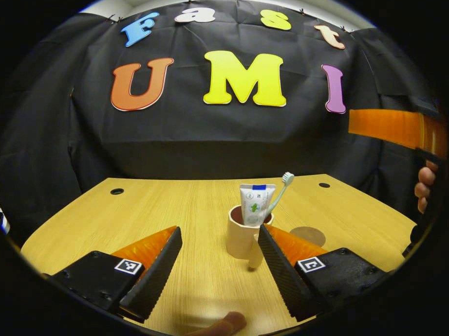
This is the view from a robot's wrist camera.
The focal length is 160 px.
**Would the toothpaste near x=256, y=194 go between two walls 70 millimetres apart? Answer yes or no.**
Yes

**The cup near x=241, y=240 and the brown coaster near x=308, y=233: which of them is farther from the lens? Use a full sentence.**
Comparing how far the cup near x=241, y=240 and the brown coaster near x=308, y=233 are from the camera, the farther is the brown coaster.

